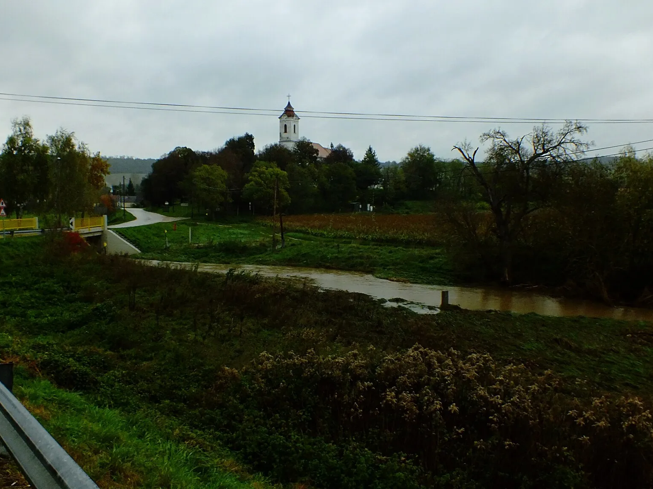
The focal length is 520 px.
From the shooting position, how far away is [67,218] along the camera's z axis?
120 feet

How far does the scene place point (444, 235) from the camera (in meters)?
35.2

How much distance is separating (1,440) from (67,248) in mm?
25371

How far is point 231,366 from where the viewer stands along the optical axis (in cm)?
1044

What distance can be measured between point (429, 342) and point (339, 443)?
6.37 metres

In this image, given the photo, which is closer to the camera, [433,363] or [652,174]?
[433,363]

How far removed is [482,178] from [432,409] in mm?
27369

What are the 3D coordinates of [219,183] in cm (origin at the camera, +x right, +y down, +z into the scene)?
(-1477, -839, 7206)

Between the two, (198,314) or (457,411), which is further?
(198,314)

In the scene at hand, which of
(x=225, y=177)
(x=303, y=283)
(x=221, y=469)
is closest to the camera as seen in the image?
(x=221, y=469)

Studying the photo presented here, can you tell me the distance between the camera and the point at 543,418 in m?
7.79

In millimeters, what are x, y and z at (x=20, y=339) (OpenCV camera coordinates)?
(-6622, 2065, 11297)

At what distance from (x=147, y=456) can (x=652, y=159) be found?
34342 mm

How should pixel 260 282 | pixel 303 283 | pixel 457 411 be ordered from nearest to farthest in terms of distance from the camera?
1. pixel 457 411
2. pixel 260 282
3. pixel 303 283

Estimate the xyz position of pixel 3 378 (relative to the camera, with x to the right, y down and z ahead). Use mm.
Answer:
(-2737, 1138, 4428)

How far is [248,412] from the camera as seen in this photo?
8.43m

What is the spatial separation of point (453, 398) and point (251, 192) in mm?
68624

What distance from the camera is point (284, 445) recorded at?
7485mm

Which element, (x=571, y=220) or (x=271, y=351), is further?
(x=571, y=220)

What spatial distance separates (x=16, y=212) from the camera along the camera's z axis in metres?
37.7

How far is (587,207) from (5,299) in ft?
92.8

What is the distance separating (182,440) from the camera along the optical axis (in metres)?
7.32

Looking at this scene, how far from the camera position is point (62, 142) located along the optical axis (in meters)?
34.9
